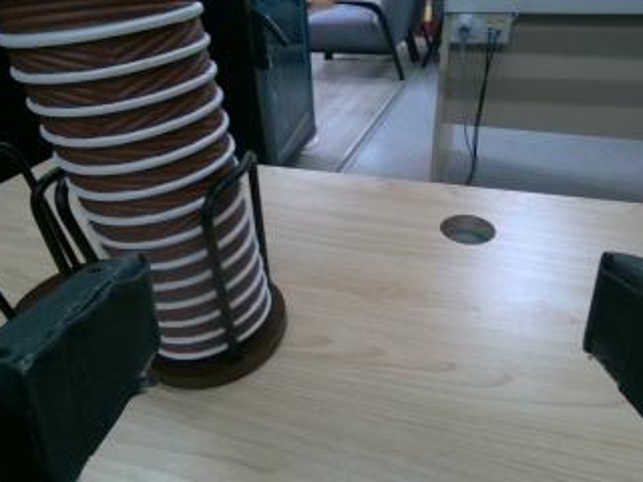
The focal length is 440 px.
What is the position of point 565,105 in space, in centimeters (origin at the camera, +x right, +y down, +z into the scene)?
(74.8, -41.5, 130.6)

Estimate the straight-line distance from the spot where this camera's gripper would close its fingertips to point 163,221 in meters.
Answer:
0.138

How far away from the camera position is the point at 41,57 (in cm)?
17.2

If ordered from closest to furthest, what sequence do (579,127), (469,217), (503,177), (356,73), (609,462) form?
(609,462) → (469,217) → (579,127) → (503,177) → (356,73)

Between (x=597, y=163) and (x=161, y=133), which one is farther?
(x=597, y=163)

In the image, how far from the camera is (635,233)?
1.240ft

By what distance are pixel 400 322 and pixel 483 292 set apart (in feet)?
0.238

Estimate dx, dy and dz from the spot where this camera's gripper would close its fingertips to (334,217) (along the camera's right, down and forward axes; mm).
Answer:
(1, -29, 317)

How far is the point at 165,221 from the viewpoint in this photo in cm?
21.6

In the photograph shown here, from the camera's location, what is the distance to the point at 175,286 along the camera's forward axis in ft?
0.780

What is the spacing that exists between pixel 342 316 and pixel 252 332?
0.068 m

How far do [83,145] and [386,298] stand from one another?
8.85 inches

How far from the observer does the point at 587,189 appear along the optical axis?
1.681 metres

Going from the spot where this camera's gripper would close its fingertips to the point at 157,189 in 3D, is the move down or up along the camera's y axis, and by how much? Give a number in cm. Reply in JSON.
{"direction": "up", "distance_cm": 3.0}

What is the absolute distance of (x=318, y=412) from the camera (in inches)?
10.05

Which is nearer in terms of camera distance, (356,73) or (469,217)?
(469,217)

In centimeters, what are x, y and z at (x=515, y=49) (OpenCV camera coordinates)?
(57.6, -56.9, 127.0)

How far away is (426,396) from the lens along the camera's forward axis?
0.259m

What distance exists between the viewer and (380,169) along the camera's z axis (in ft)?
6.291

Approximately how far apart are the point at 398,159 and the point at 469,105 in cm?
59.8

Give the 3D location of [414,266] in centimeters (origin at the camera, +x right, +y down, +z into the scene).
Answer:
(7.8, 2.1, 36.1)

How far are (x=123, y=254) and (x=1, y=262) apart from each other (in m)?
0.261

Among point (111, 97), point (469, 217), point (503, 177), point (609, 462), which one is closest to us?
point (111, 97)

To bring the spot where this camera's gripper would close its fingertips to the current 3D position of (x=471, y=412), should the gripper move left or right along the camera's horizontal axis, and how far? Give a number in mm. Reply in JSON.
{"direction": "right", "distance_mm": 74}

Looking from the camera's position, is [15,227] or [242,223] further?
[15,227]

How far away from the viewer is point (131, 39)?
17.3cm
